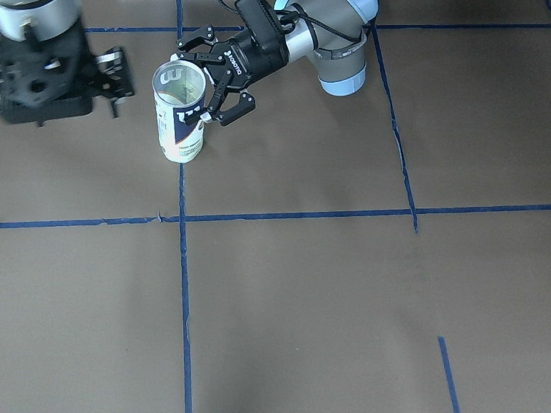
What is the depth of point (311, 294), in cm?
79.1
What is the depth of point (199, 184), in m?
0.861
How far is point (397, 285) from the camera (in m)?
0.808
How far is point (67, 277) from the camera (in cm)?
78.7
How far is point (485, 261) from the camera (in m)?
0.827
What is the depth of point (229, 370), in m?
0.744
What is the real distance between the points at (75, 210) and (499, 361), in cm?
71.8
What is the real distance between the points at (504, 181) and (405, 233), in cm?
22.0
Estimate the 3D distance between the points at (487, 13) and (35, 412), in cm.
113.6
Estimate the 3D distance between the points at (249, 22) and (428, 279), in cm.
51.4
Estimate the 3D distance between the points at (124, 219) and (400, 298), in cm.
47.2
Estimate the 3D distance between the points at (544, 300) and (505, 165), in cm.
24.3
